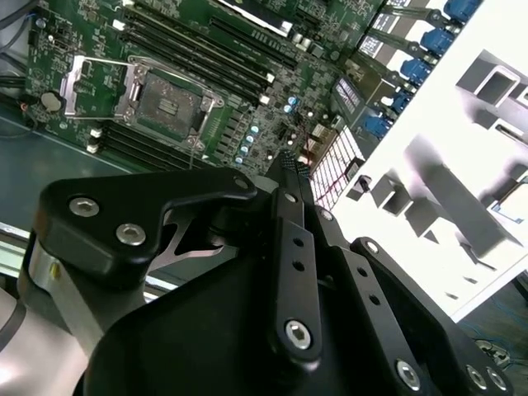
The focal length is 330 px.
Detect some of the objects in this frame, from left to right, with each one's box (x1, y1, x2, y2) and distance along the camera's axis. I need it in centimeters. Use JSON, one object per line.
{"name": "green motherboard", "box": [26, 0, 383, 175], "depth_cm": 32.9}
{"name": "blue cable connector", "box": [363, 116, 392, 139], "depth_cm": 22.1}
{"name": "blue cable connector", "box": [390, 89, 412, 114], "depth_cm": 21.5}
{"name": "blue cable connector", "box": [400, 59, 432, 86], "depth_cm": 20.0}
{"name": "blue cable connector", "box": [420, 28, 455, 56], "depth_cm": 19.3}

